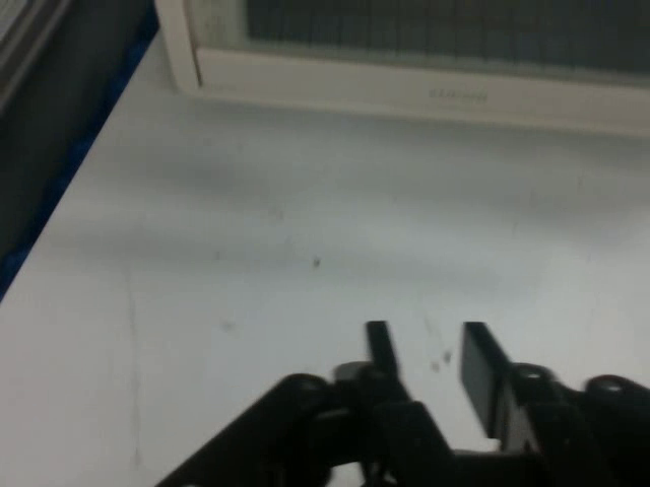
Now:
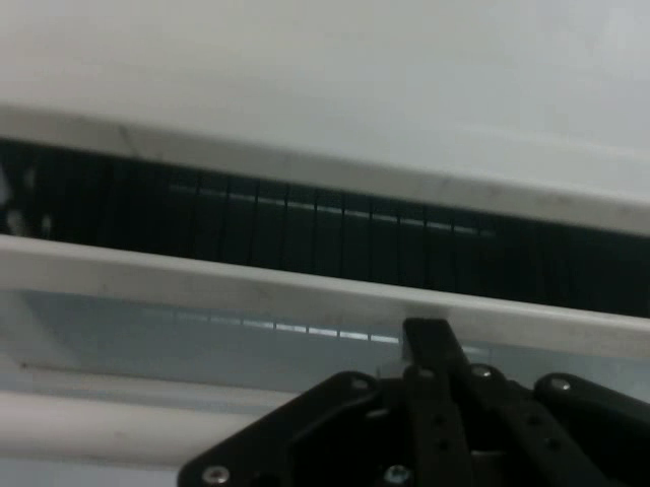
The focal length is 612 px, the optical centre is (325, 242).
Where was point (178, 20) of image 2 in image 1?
out of view
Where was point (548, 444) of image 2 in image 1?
on the gripper
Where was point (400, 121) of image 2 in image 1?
out of view
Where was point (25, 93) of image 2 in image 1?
out of view
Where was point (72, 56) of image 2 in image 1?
out of view
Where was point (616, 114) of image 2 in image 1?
out of view
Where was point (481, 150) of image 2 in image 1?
out of view
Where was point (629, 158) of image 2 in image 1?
out of view
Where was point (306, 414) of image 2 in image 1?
on the gripper
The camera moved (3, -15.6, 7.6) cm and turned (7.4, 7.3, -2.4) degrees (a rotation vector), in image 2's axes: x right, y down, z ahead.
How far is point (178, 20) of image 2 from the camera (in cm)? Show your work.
Match in image 1: out of view, so can't triangulate
Depth by eye ≈ 20.1 cm
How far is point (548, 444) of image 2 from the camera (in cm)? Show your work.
Match in image 1: it moves with the camera, so can't triangulate
Depth by eye ≈ 10.7 cm
